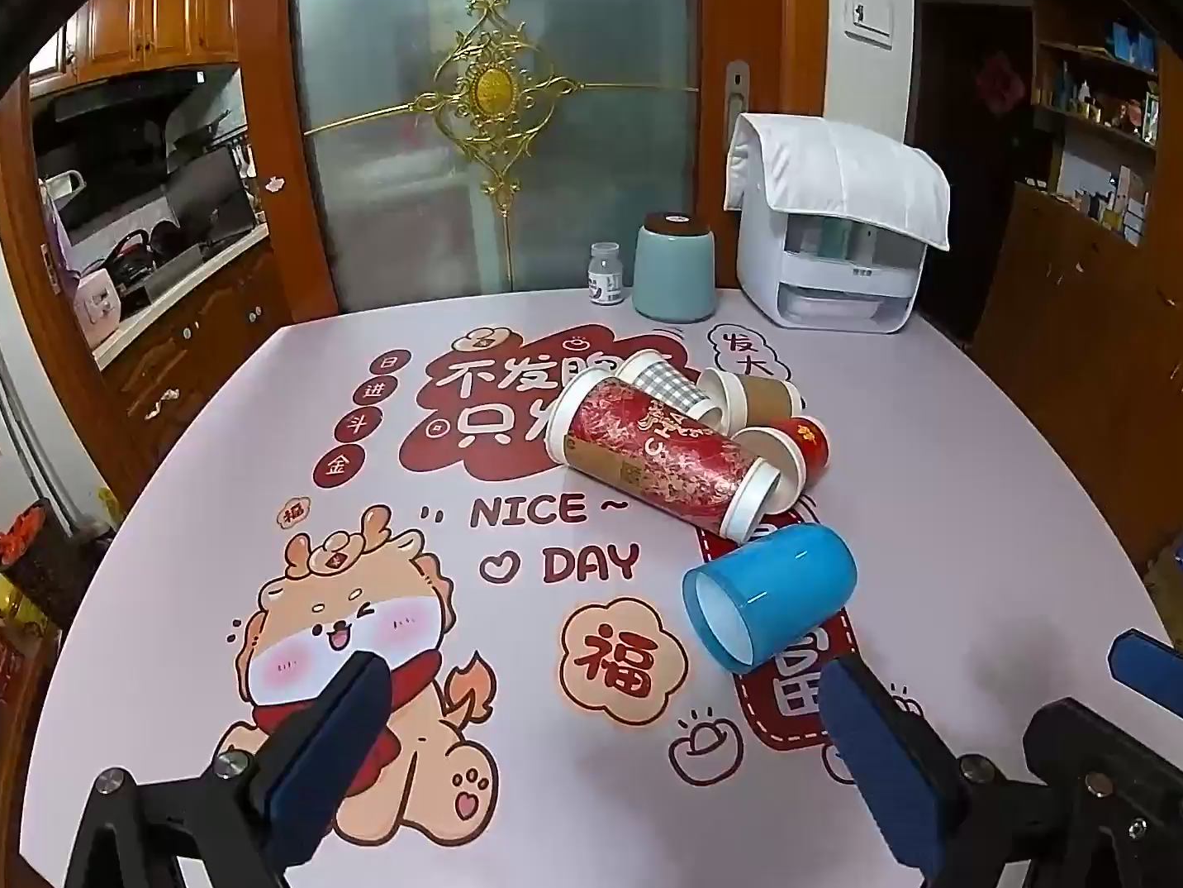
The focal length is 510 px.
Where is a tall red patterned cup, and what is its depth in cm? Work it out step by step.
Pixel: (613, 432)
Edges: (555, 404), (766, 502)
Span in the image = √((766 − 555)² + (502 − 404)²) = 233 px
Physical span ≈ 17.4 cm
Distance from the camera = focal length × physical span ÷ span in the image = 510 × 17.4 ÷ 233 = 38.1 cm
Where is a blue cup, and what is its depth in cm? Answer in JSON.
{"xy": [778, 585], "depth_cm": 28.3}
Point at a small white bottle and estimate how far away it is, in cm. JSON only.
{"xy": [604, 268], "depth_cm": 65.7}
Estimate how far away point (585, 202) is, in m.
0.693
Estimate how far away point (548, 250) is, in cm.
75.0
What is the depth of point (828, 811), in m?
0.239
